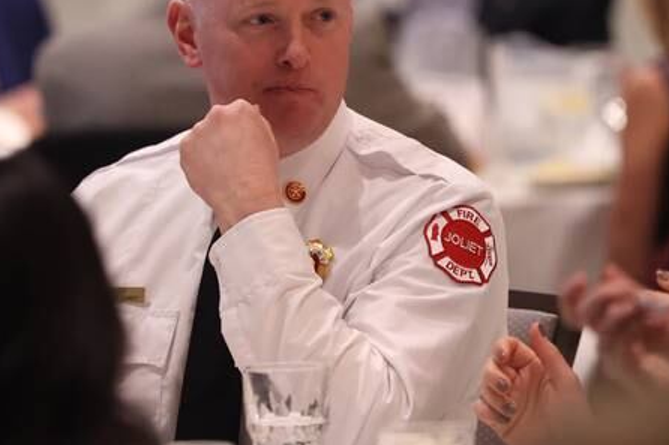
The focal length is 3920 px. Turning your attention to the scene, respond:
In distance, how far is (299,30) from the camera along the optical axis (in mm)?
5380

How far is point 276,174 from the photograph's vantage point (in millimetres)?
5151

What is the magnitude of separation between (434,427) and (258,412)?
0.53 meters

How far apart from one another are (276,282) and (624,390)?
74 centimetres

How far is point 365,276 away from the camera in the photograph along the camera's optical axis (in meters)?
5.31

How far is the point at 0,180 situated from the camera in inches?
114

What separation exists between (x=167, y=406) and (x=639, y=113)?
4132 millimetres

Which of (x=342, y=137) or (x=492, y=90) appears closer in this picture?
(x=342, y=137)

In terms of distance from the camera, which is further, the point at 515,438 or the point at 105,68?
the point at 105,68

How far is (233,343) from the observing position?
507 cm

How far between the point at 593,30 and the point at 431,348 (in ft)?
26.5

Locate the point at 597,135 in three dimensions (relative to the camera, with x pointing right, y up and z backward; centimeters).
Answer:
(72, 24, -1074)

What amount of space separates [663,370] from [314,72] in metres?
1.20

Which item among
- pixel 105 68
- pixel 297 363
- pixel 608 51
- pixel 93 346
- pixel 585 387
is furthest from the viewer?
pixel 608 51

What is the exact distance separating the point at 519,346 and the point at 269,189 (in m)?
0.57

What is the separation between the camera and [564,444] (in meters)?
1.93

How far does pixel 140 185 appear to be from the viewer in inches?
226

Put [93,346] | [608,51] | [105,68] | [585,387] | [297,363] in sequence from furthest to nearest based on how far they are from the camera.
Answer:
[608,51]
[105,68]
[585,387]
[297,363]
[93,346]

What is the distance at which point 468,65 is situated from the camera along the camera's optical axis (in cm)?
1128

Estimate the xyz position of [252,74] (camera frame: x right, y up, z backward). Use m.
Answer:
(-0.11, 0.21, -5.48)

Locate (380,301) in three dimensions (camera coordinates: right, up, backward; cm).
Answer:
(6, -10, -518)

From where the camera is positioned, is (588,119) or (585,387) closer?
(585,387)

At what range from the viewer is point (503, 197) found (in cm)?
974
